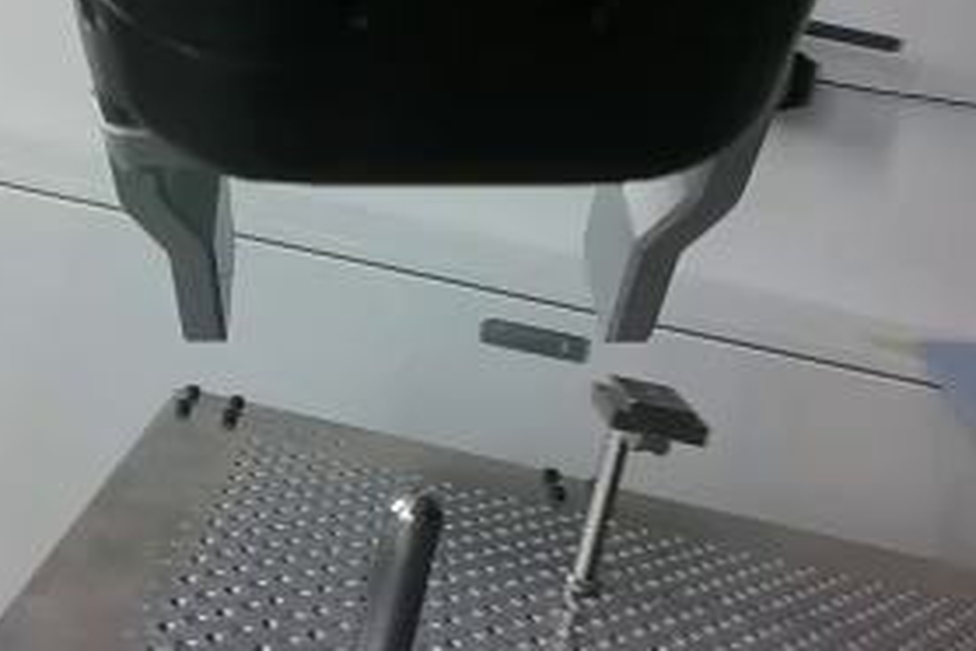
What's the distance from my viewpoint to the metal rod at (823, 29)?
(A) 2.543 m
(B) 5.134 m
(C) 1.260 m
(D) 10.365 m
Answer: (C)
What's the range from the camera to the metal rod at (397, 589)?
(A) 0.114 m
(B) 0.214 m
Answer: (B)
